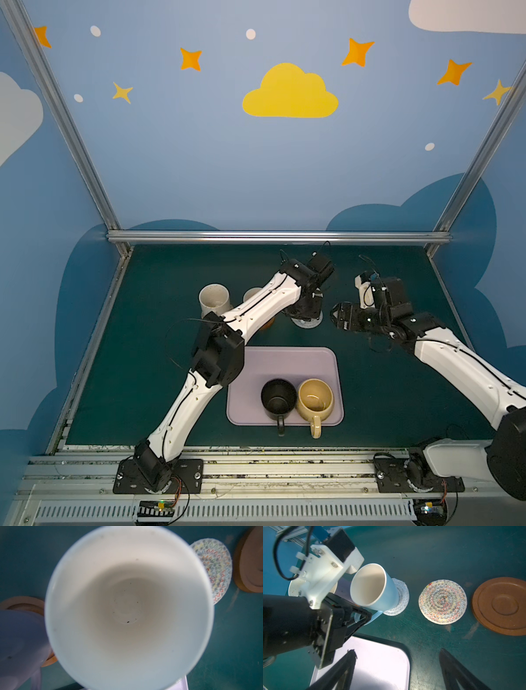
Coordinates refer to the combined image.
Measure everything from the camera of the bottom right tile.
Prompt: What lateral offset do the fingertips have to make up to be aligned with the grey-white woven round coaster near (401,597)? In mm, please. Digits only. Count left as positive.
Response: -23

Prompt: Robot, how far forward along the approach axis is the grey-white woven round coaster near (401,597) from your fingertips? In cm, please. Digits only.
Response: 18.1

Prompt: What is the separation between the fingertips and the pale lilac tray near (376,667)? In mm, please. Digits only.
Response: 196

